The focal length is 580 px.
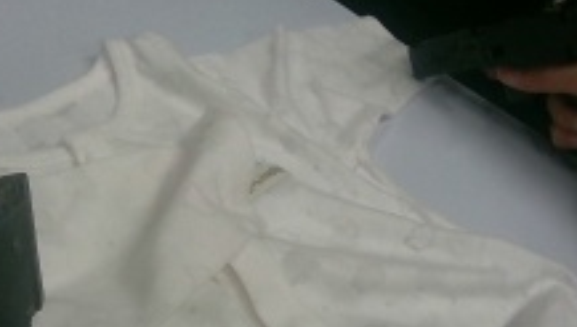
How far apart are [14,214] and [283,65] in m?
0.316

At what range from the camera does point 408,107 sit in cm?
40.2

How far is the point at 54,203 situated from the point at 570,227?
0.304 meters

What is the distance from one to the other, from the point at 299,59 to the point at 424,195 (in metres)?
0.129

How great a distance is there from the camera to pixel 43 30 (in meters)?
0.326

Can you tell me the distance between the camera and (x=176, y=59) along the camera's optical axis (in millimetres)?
325

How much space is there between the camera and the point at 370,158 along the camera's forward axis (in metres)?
0.343

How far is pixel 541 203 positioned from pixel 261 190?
19.6 cm

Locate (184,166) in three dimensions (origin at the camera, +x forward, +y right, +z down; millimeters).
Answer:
(267, -48, 1)

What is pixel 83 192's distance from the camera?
0.248m

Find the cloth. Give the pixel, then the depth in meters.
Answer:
(277,299), 0.236 meters

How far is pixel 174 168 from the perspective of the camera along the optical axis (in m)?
0.274

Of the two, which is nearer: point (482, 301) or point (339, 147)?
point (482, 301)

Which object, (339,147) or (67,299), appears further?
(339,147)

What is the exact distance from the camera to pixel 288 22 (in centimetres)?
43.5

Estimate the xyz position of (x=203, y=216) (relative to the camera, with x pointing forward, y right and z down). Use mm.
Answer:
(234, -35, 22)

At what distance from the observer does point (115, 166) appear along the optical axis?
267 mm

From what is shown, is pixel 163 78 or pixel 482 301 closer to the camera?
pixel 482 301
